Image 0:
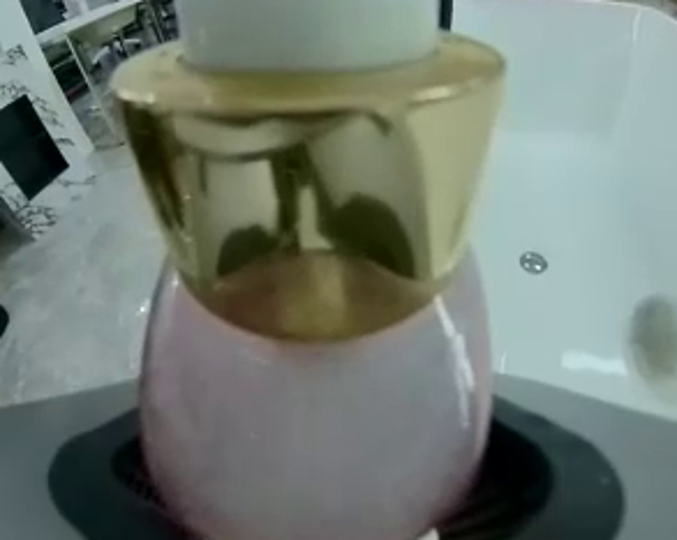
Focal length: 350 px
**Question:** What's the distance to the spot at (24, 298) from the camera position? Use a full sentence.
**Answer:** The photo places the spot at (24, 298) at a depth of 44.9 inches.

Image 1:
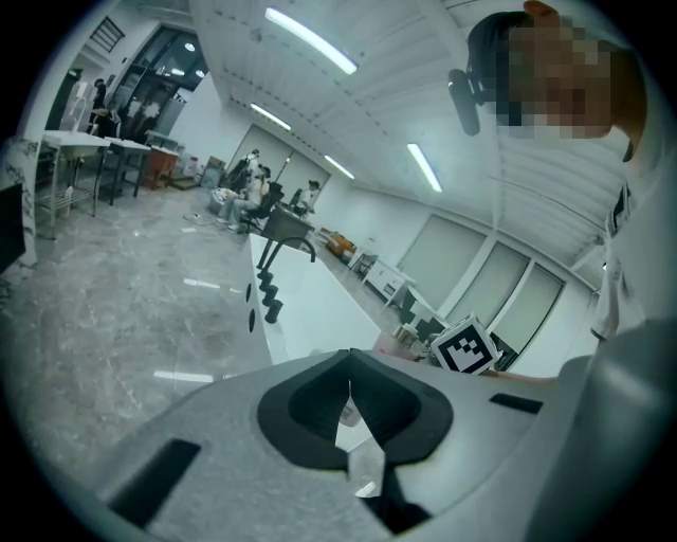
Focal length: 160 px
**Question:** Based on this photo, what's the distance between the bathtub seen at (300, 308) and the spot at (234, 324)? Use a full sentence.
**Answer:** The vector from the bathtub seen at (300, 308) to the spot at (234, 324) has a length of 23.7 inches.

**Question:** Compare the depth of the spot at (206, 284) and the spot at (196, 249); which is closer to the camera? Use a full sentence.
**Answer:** Between the spot at (206, 284) and the spot at (196, 249), the one closer to the camera is the spot at (206, 284).

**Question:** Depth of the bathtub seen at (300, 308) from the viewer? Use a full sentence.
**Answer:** The bathtub seen at (300, 308) sits 57.4 inches from the camera.

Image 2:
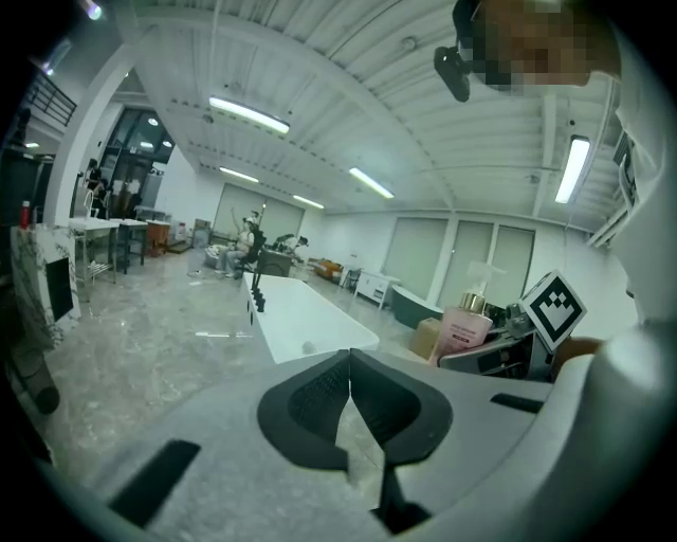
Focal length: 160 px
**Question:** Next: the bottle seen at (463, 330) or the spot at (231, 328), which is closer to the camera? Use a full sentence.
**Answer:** Checking the bottle seen at (463, 330) against the spot at (231, 328), the one with less depth is the bottle seen at (463, 330).

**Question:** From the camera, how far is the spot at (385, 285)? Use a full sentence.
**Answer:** Relative to the camera, the spot at (385, 285) sits at a depth of 149.6 inches.

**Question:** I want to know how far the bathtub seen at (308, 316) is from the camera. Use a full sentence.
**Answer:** The photo places the bathtub seen at (308, 316) at a depth of 66.6 inches.

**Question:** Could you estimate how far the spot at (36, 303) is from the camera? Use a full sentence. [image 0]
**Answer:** The spot at (36, 303) sits 44.1 inches from the camera.

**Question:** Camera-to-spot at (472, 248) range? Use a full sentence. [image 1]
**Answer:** The scene depth at the spot at (472, 248) is 116.4 inches.

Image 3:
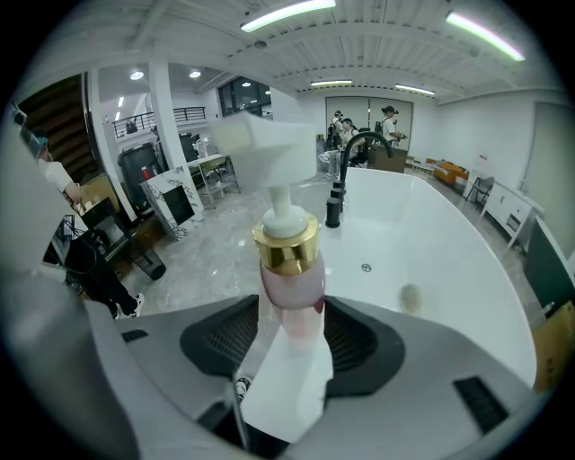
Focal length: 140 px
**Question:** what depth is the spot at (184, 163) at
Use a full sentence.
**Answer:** The depth of the spot at (184, 163) is 63.8 inches.

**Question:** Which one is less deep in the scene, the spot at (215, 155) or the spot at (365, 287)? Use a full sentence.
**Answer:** Between the spot at (365, 287) and the spot at (215, 155), the nearer to the camera turns out to be the spot at (365, 287).

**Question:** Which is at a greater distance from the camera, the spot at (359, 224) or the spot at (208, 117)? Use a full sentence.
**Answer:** Ranking the spot at (359, 224) and the spot at (208, 117) by depth, the farther comes out as the spot at (208, 117).

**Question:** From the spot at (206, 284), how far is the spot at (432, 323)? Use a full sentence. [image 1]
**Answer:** Between the spot at (206, 284) and the spot at (432, 323), the distance is 128.3 inches.

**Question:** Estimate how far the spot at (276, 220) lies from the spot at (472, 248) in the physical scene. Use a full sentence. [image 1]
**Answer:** From the spot at (472, 248) to the spot at (276, 220) it is 155.9 inches.

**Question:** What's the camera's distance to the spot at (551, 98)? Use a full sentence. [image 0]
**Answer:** Along the camera's viewing axis, the spot at (551, 98) is 37.8 inches out.

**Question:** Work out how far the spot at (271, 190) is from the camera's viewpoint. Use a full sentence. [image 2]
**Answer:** From the lens, the spot at (271, 190) is about 224.2 inches away.

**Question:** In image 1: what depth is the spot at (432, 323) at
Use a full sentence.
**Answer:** From the lens, the spot at (432, 323) is about 101.0 inches away.

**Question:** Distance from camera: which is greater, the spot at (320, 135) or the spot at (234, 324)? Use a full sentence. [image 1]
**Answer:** Between the spot at (234, 324) and the spot at (320, 135), the one that lies farther from the camera is the spot at (320, 135).

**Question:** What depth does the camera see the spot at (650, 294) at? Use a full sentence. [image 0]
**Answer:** Looking through the camera, the spot at (650, 294) is about 25.3 inches away.

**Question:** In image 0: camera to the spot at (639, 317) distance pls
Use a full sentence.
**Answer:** Looking through the camera, the spot at (639, 317) is about 24.8 inches away.

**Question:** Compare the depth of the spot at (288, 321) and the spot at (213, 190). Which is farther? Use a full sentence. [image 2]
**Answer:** Of the spot at (288, 321) and the spot at (213, 190), the one farther from the camera is the spot at (213, 190).

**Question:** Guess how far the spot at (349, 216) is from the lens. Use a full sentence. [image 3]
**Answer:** From where the picture was taken, the spot at (349, 216) is about 49.4 inches away.

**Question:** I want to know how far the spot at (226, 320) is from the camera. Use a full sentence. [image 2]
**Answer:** The camera is separated from the spot at (226, 320) by 62.3 inches.

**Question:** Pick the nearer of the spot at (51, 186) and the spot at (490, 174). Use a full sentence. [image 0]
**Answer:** Comparing how far the spot at (51, 186) and the spot at (490, 174) are from the camera, the nearer is the spot at (490, 174).

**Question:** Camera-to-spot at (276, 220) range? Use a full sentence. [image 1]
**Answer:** The spot at (276, 220) has a depth from the camera of 91.5 inches.

